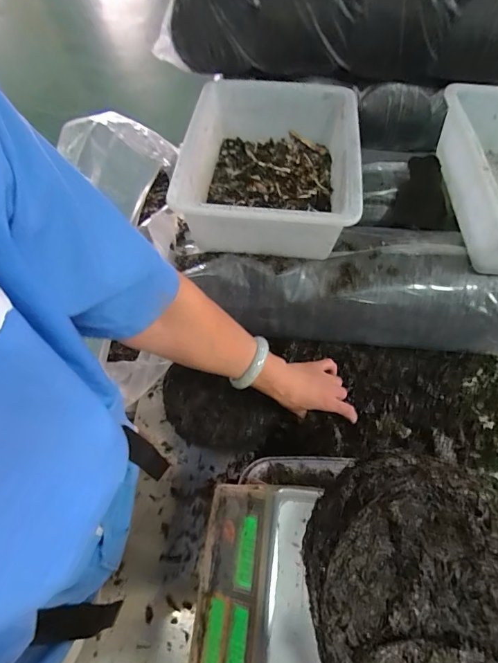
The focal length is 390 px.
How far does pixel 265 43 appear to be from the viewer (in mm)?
643

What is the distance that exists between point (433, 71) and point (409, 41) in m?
0.11

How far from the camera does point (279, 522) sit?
0.36 metres

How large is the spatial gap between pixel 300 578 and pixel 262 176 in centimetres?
55.7

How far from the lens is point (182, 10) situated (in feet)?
2.23

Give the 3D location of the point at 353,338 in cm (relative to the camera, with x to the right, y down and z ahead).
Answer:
(17.3, 1.2, 64.1)

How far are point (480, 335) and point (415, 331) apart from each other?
92mm

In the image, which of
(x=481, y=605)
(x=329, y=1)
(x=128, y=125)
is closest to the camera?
(x=481, y=605)

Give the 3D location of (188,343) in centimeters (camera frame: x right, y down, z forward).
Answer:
(-5.9, 1.2, 37.9)

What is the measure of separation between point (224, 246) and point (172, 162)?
302 millimetres

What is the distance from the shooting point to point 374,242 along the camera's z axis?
580 mm

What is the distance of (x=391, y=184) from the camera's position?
624 millimetres

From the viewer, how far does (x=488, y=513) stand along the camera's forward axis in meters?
0.30

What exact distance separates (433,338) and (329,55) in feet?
1.56

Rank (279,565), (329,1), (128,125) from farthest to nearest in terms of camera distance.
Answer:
(128,125) > (329,1) > (279,565)

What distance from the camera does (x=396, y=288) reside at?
0.58 meters

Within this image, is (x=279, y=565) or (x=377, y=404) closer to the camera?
(x=279, y=565)

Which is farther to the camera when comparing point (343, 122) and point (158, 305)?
point (343, 122)

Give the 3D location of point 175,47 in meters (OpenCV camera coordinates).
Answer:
(-0.142, -0.549, 0.754)

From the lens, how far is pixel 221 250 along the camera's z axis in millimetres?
586

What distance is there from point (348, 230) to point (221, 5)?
412mm

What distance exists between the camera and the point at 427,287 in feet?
1.89

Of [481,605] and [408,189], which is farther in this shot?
[408,189]
